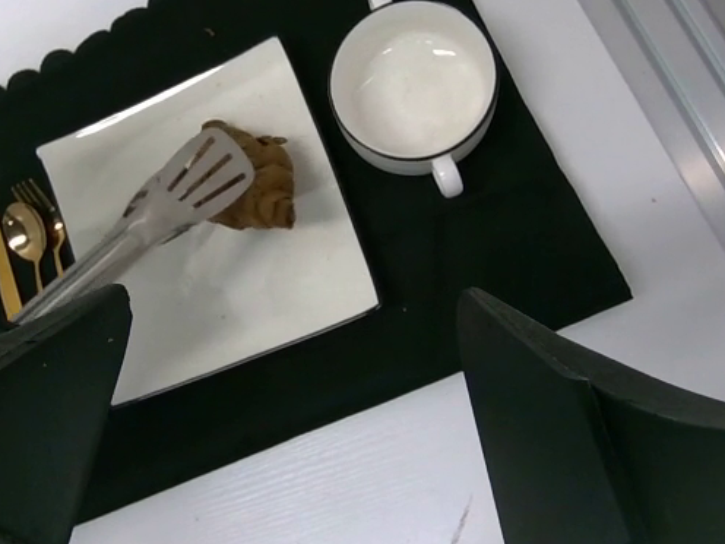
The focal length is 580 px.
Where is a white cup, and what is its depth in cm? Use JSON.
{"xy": [414, 70], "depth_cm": 39.2}
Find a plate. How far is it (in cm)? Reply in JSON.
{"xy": [222, 297], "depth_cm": 41.4}
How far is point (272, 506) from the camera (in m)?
0.400
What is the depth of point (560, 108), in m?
0.392
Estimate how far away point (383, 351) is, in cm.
38.6
